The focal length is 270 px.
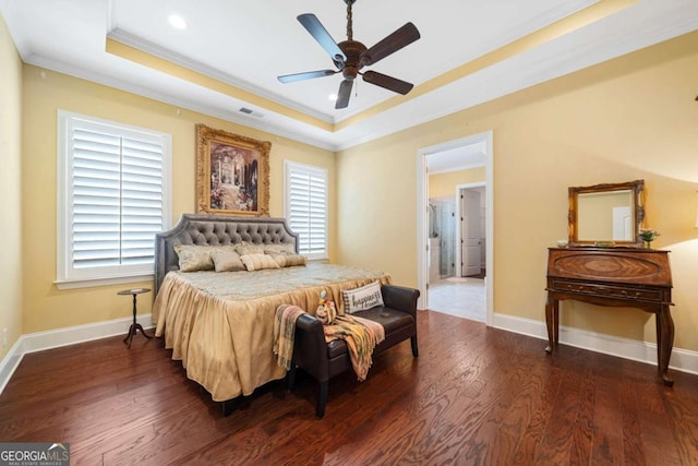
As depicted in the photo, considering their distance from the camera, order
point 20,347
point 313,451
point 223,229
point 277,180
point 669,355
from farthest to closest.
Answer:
point 277,180 → point 223,229 → point 20,347 → point 669,355 → point 313,451

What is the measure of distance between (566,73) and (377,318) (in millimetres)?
3199

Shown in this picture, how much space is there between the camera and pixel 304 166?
5.01 meters

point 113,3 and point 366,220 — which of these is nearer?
point 113,3

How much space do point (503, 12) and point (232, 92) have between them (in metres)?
3.11

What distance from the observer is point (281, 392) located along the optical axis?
2.07 m

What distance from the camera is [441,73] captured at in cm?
327

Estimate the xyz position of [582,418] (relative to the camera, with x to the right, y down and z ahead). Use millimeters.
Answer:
(1511, 1197, 1754)

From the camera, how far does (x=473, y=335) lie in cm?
315

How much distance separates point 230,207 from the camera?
4.06m

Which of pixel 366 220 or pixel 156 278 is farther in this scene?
pixel 366 220

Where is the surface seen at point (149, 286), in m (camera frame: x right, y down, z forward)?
(-2.47, 0.66, 3.38)

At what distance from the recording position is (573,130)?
9.32 ft

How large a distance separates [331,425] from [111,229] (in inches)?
125

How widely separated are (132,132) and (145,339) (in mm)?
2419

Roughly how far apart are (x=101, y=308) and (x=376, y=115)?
4268mm

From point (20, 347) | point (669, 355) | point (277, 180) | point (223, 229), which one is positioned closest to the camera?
point (669, 355)

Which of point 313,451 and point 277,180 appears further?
point 277,180

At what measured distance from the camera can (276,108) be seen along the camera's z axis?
4.00 meters

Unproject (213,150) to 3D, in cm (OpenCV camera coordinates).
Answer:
(-194, -118, 388)

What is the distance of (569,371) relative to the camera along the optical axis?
2332 millimetres

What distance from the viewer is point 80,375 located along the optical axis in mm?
2260

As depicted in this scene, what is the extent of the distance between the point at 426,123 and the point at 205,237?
3.59 m
